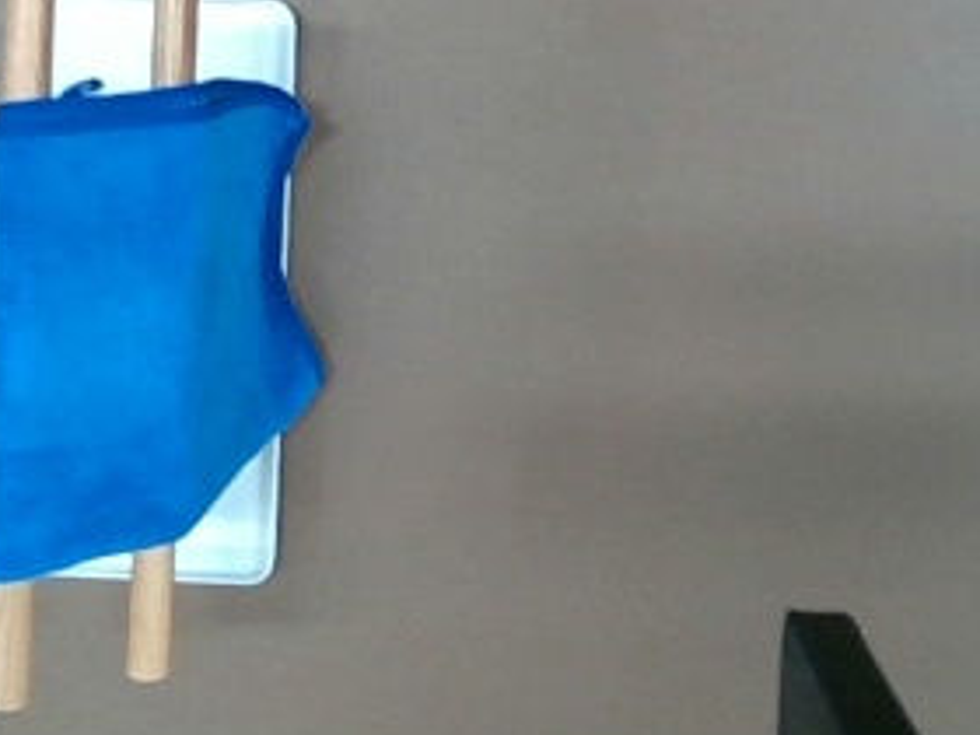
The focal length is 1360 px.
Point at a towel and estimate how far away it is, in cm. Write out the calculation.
Position in the image: (148, 355)
Edges: (147, 92), (147, 547)
Size in the image = 547 - 92 = 455 px
True size ≈ 15.3 cm
Distance from the camera = focal length · true size / size in the image = 1360 · 15.3 / 455 = 45.7 cm
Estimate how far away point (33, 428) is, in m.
0.432
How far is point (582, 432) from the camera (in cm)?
57.3
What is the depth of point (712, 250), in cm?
57.1
